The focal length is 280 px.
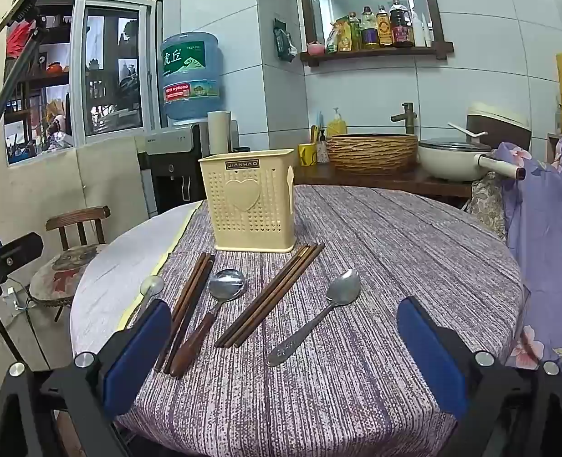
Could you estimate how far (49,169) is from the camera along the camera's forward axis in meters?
0.757

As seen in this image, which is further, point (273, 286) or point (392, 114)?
point (392, 114)

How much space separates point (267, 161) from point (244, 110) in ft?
2.822

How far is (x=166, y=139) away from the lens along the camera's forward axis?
3.344 feet

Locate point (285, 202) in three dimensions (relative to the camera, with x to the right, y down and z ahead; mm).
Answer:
(7, -39, 413)

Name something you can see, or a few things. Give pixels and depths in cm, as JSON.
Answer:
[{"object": "grey metal spoon", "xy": [148, 289], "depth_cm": 34.8}, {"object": "basket sink", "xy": [371, 150], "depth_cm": 90.7}, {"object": "wooden-handled spoon", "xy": [210, 317], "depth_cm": 28.7}, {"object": "cream perforated utensil holder", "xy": [248, 202], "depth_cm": 41.7}, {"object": "steel spoon", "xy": [319, 314], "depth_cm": 28.2}, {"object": "pot", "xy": [456, 157], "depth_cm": 72.9}]

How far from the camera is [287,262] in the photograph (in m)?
0.406

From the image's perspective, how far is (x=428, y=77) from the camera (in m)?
1.028

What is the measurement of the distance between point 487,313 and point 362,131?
3.979ft

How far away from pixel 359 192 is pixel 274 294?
0.508 metres

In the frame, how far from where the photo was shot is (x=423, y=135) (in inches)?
44.96

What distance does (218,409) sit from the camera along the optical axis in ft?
0.584

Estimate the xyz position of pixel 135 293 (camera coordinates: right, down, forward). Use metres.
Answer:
(-0.199, 0.090, 0.341)

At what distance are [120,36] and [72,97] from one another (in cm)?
42.4

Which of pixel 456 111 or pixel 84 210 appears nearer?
pixel 84 210

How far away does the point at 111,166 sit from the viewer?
994mm

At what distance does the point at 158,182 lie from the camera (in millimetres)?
1146

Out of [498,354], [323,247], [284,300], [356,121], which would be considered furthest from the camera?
[356,121]
